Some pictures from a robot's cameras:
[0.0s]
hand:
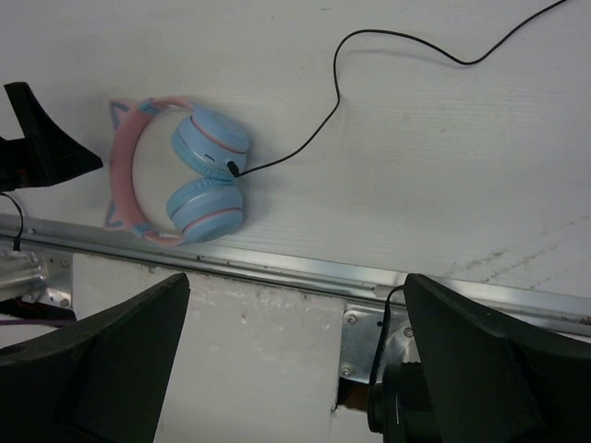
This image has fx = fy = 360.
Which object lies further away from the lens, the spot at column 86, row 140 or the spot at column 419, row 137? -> The spot at column 86, row 140.
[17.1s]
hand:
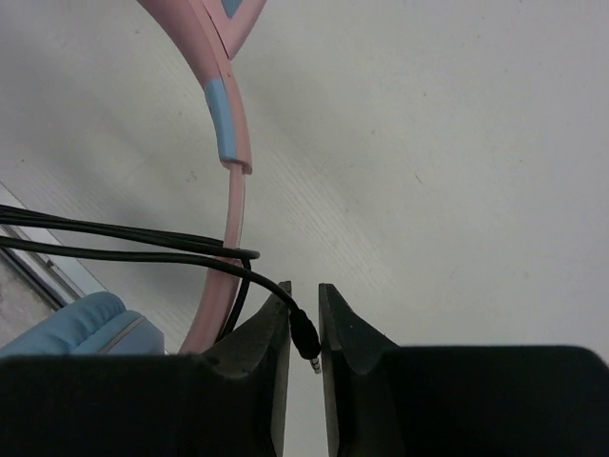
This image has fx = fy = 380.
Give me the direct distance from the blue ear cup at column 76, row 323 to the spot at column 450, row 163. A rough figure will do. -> 0.34 m.
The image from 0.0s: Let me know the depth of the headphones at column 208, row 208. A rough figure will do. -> 0.38 m.
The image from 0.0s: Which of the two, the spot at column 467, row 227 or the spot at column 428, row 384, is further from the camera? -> The spot at column 467, row 227.
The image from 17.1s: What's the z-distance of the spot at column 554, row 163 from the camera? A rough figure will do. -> 0.38 m.
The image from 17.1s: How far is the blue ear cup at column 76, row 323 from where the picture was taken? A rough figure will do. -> 0.10 m.
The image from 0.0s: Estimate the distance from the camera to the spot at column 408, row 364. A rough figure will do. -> 0.29 m.
